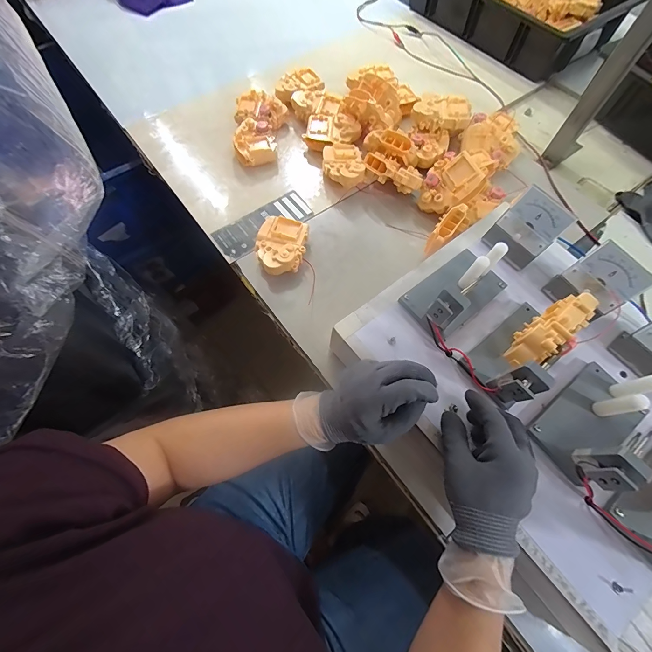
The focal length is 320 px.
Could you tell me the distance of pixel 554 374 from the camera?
36.6 centimetres

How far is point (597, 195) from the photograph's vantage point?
1.973 feet

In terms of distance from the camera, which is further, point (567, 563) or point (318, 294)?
point (318, 294)

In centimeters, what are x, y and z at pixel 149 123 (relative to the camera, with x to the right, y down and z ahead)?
(-35.0, -40.2, 64.2)

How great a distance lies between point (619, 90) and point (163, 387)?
3.255ft

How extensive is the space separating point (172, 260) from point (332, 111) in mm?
676

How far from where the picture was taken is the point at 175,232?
961 mm

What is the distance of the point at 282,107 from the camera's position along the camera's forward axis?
0.628 meters

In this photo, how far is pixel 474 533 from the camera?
26.5 cm

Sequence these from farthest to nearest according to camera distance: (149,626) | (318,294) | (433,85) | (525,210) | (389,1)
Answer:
(389,1), (433,85), (318,294), (525,210), (149,626)

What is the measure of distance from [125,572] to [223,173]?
1.936ft

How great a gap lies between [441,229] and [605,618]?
0.434m

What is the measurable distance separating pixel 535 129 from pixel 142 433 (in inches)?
34.38

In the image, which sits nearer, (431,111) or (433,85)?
(431,111)

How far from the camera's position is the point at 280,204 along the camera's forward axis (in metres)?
0.562

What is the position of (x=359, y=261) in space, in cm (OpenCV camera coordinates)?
(5.3, -10.1, 51.1)

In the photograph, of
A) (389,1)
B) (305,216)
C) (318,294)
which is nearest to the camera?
(318,294)

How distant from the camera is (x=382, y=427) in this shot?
31.3 centimetres

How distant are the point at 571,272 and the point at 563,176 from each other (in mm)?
381

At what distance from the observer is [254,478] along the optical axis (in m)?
0.494

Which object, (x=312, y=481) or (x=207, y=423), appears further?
(x=312, y=481)

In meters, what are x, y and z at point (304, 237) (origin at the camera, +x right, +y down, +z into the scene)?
(-0.032, -0.135, 0.494)

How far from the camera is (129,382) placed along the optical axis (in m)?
0.479
